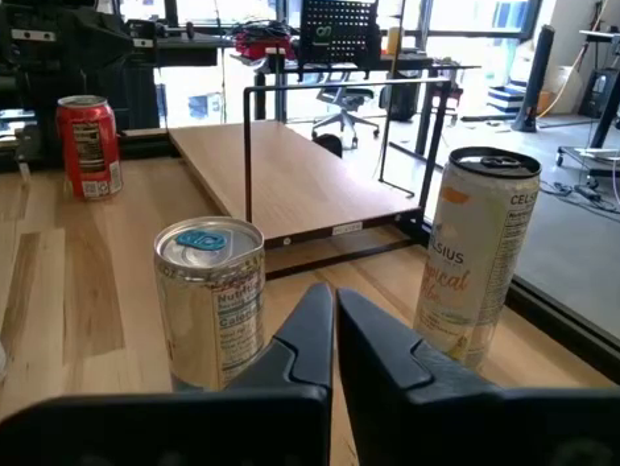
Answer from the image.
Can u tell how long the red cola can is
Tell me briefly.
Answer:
End to end, the red cola can spans about 12.4 centimeters.
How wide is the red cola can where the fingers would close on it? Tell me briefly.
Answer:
To grasp the red cola can, the gripper must open about 6.0 centimeters.
